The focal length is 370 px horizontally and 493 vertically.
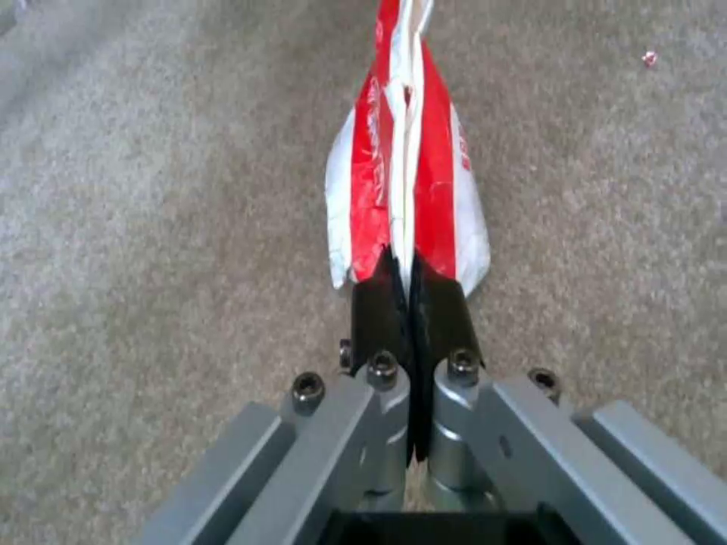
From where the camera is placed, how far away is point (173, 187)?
0.25m

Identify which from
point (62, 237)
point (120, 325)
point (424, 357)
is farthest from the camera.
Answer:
point (62, 237)

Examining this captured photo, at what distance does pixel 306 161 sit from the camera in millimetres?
236

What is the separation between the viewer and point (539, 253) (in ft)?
0.60

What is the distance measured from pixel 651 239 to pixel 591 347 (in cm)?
5.5

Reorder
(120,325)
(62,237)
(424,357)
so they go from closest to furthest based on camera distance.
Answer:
(424,357) → (120,325) → (62,237)

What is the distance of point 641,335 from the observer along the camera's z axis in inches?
6.21

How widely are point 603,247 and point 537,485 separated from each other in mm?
141

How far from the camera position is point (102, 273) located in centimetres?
23.3

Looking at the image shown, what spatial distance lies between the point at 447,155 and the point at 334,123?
119 millimetres

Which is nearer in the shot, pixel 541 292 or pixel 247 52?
pixel 541 292

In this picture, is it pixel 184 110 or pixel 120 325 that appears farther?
pixel 184 110

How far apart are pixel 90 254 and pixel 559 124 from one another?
0.981 ft

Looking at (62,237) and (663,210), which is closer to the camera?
(663,210)

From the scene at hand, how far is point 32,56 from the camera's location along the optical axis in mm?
368

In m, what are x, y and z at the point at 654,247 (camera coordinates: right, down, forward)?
(0.137, -0.010, 0.172)

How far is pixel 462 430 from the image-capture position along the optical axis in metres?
0.09

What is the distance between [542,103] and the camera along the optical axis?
21.9 cm

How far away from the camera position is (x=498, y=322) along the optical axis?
172 mm

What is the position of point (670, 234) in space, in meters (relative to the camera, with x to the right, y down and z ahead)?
(0.145, -0.015, 0.173)

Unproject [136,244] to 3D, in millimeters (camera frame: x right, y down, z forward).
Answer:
(-146, -16, 238)

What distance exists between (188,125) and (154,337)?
0.439 ft

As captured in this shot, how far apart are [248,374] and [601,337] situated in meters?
0.16
